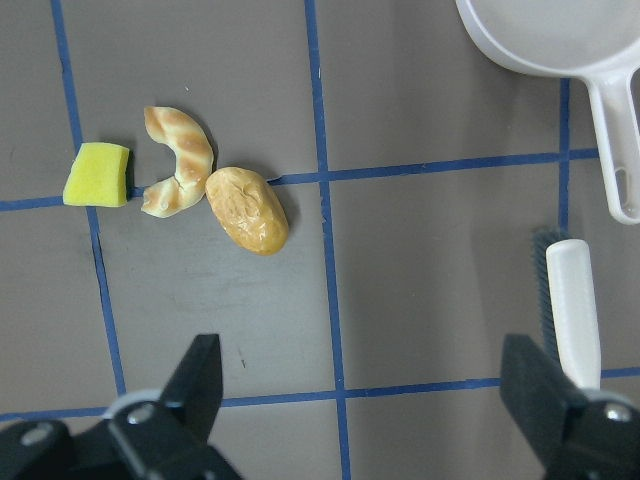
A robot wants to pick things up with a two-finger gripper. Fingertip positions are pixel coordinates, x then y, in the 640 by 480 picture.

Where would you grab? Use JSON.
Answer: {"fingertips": [[65, 172], [137, 177]]}

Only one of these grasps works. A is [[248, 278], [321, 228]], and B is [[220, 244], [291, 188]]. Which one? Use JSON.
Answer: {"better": "B", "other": "slips"}

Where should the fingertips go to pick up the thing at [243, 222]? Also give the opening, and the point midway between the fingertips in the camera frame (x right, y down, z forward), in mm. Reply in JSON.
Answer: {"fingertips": [[216, 229], [285, 191]], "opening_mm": 77, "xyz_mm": [-72, -28, 454]}

